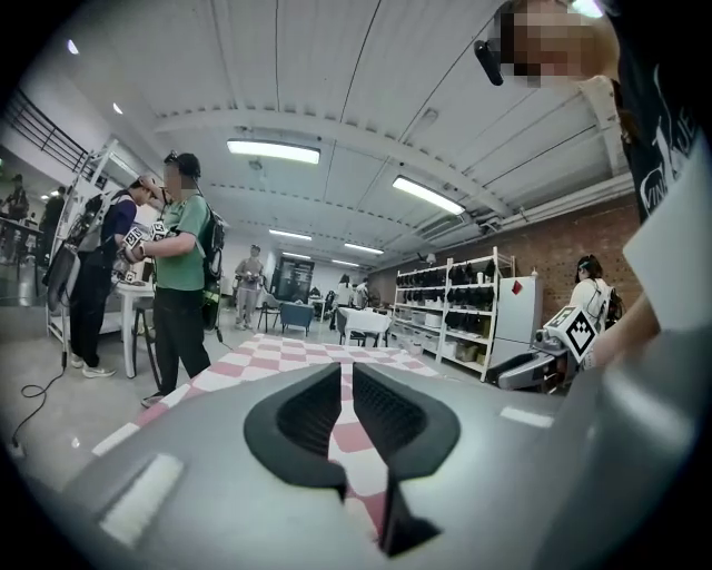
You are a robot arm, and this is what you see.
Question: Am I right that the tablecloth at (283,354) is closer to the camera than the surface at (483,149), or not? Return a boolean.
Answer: True

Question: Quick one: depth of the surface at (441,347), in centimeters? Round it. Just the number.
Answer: 287

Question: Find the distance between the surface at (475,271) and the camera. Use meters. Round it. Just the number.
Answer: 2.67

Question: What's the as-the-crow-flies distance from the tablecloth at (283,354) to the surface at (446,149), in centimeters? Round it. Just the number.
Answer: 267

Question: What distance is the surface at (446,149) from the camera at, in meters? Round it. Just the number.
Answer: 1.65

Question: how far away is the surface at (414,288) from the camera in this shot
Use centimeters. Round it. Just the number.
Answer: 412

